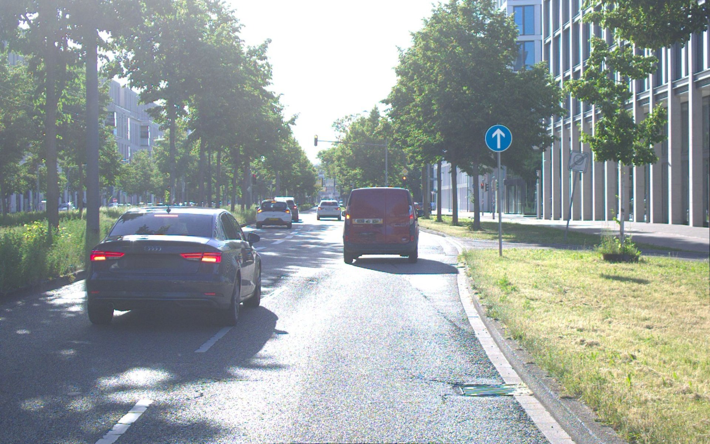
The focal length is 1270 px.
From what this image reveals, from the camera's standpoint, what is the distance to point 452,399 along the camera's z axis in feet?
32.6

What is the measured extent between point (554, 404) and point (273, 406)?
2.11 metres

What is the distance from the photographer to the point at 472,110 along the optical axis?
54408 mm

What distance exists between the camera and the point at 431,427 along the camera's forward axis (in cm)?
853

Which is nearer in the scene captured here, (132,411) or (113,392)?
(132,411)

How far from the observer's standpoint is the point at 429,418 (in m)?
8.95

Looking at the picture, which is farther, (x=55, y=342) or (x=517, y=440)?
(x=55, y=342)

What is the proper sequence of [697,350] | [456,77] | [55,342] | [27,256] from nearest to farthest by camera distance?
[697,350]
[55,342]
[27,256]
[456,77]

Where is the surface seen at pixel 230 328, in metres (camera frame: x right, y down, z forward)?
(-1.37, 1.23, 14.24)

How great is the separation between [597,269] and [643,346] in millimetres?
11588

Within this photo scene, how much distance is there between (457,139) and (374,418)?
5868 centimetres

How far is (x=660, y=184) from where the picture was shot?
68.0 m

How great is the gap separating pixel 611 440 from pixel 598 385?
1731 millimetres

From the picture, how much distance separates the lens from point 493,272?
2174cm

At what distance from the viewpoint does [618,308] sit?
16583 mm

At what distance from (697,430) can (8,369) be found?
20.2 ft

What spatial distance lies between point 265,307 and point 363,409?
7867 mm

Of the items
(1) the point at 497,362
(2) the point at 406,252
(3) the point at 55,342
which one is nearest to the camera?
(1) the point at 497,362

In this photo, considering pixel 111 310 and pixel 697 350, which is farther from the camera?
pixel 111 310

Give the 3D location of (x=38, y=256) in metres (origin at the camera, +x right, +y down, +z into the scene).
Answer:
(-4.82, 0.60, 19.42)

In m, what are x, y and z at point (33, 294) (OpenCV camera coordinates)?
(-4.66, 1.12, 18.53)

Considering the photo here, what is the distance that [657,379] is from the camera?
9.48 m

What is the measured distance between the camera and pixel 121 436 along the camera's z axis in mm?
8127
